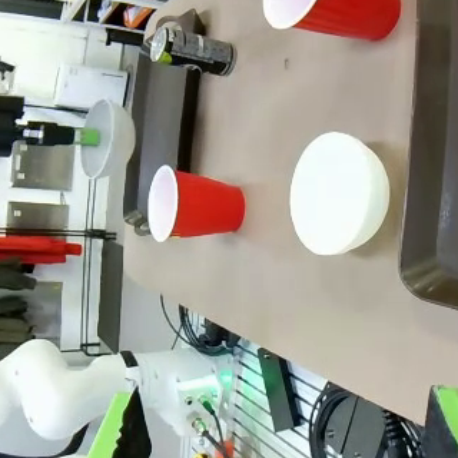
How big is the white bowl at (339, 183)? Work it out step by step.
Actual size ≈ 10.7 cm
Edge pixels: (339, 133), (339, 254)
Size in pixels = 254 - 133 = 121 px
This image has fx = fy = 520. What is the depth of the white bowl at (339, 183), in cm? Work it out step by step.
Depth = focal length * actual size / size in pixels = 520 * 10.7 / 121 = 46.0 cm
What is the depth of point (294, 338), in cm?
58.5
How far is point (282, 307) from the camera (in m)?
0.604
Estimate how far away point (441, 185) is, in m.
0.412
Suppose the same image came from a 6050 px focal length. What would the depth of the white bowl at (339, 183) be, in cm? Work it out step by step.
Depth = focal length * actual size / size in pixels = 6050 * 10.7 / 121 = 535.0 cm
